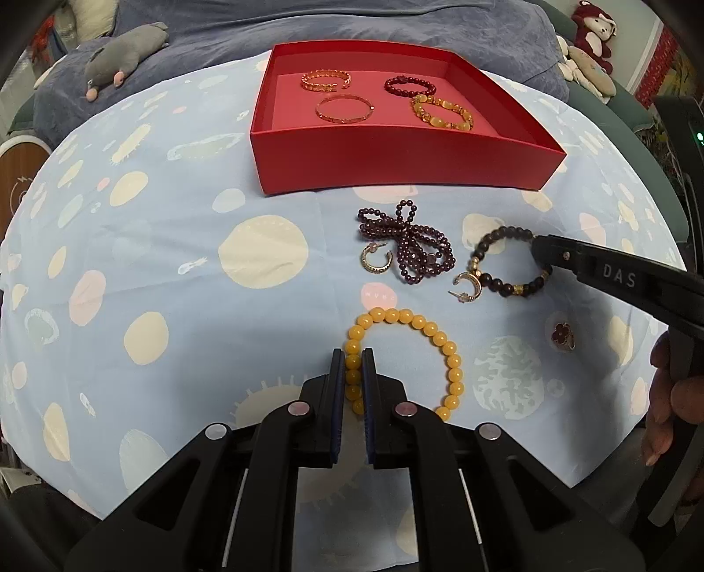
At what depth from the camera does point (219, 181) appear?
0.174m

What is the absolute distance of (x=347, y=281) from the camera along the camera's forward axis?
0.480 feet

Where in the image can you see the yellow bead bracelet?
[440,342]

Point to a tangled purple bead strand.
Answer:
[413,247]

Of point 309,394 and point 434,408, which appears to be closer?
point 309,394

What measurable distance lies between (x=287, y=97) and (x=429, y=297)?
0.252m

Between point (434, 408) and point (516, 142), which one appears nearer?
point (434, 408)

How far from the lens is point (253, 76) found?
26.6cm

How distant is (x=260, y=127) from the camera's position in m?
0.151

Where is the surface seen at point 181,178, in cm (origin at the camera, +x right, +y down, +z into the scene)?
(-13.8, -8.7, 17.5)

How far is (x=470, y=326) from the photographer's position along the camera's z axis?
14.0 centimetres

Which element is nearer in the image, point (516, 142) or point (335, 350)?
point (335, 350)

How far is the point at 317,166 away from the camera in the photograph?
0.502 feet

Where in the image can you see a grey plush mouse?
(127, 48)

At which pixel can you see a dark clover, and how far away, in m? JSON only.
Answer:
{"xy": [562, 335], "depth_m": 0.140}

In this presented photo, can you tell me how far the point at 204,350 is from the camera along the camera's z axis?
0.124 meters

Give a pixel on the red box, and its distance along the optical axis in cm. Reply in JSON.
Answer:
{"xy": [396, 163], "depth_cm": 16.0}

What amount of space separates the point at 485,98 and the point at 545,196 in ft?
0.454

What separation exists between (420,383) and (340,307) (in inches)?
2.22

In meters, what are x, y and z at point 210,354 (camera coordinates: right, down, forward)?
(-0.073, 0.035, 0.123)

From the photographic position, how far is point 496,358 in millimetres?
133

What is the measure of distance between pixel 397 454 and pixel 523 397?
0.352 ft
